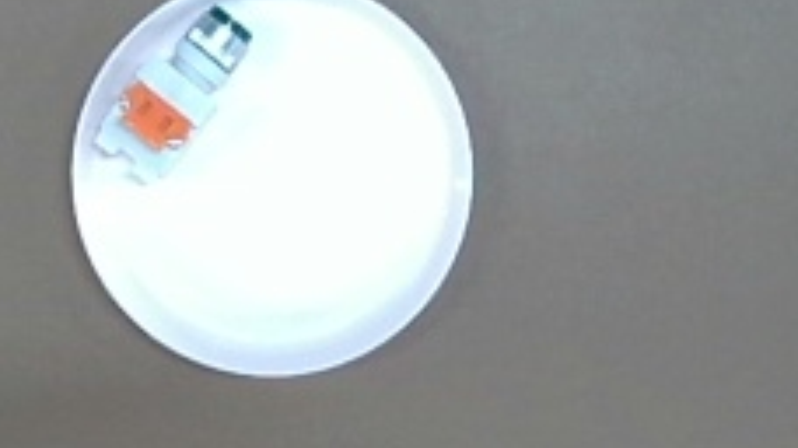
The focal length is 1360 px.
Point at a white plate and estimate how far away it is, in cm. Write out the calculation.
Position in the image: (299, 236)
Edge pixels: (75, 175), (470, 175)
Span in pixels = 470 - 75 = 395 px
True span: about 18.3 cm
Depth = focal length * true span / span in pixels = 1360 * 18.3 / 395 = 63.0 cm
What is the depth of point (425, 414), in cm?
65.4
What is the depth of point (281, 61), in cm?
62.9
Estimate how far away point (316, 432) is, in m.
0.66
